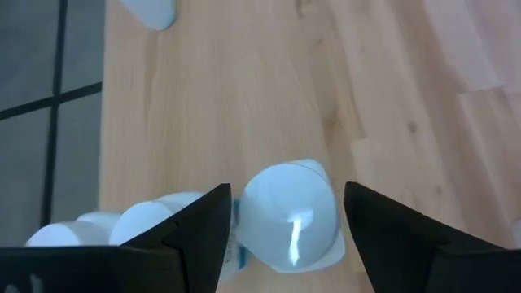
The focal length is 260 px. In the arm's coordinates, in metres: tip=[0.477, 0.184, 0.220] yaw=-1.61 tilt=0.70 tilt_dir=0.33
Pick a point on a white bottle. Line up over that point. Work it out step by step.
White bottle: pixel (290, 213)
Going straight down, the gripper lands at: (287, 195)
Offset right in the picture ≈ 0.003 m
Offset up in the picture ≈ -0.008 m
Picture right, in the arm's axes = (cos(yaw), sin(yaw)) = (cos(-1.61), sin(-1.61)) = (-0.039, -0.999)
Picture up, in the arm's axes = (-sin(yaw), cos(yaw)) = (0.999, -0.039)
Move = offset right * picture right + offset up * picture up = 0.003 * (-0.039, -0.999) + (-0.008) * (0.999, -0.039) = (-0.008, -0.003) m
Goal = tip + move = (0.477, 0.184) + (-0.008, -0.003) = (0.469, 0.181) m
Distance to move = sqrt((-0.008)^2 + (-0.003)^2) = 0.009 m
Lined up already (within 0.02 m)? 0.009 < 0.02, so yes
